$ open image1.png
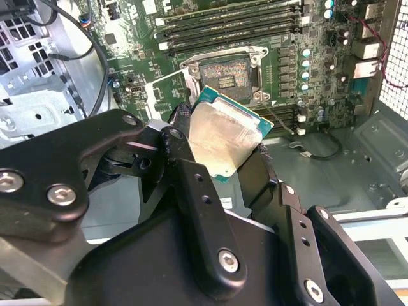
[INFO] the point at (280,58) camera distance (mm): 288
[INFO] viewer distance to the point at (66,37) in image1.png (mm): 293
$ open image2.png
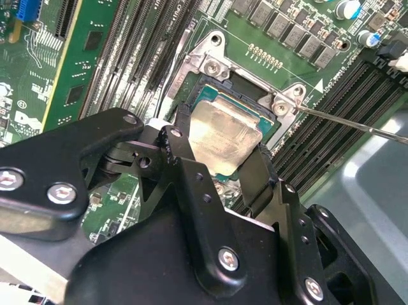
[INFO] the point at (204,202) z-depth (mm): 76
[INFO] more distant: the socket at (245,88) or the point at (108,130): socket at (245,88)
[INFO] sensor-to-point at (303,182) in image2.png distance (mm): 180
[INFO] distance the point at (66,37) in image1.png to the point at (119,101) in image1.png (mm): 93
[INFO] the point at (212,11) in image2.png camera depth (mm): 125
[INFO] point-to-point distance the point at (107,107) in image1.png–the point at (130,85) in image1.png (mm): 58
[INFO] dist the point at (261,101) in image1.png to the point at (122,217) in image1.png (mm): 215
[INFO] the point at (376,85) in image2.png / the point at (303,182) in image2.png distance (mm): 76
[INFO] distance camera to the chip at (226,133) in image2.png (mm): 142
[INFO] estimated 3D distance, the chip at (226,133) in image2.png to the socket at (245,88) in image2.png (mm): 29
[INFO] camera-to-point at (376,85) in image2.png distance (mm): 143
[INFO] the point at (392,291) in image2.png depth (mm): 86
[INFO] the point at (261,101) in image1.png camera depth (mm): 319
